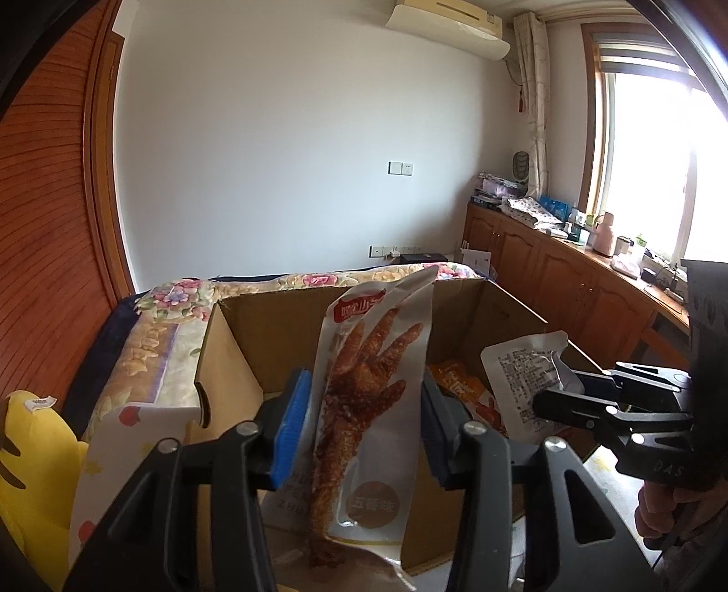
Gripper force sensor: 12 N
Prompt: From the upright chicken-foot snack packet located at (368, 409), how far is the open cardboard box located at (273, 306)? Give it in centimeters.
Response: 17.3 centimetres

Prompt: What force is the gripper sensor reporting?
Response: The gripper force sensor reports 12 N.

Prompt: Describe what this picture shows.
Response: A gripper holds a snack packet with a chicken foot printed on it above an open cardboard box, while a second gripper held by a hand at the right grasps another packet in a bedroom.

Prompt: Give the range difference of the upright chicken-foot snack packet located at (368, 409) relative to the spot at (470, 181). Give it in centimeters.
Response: -173.9 centimetres

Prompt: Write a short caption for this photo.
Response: Two grippers handle snack packets over a cardboard box in a bright bedroom.

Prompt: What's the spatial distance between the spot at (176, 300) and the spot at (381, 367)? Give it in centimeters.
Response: 98.7 centimetres

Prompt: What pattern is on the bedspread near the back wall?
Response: The bedspread has a floral pattern with pink flowers.

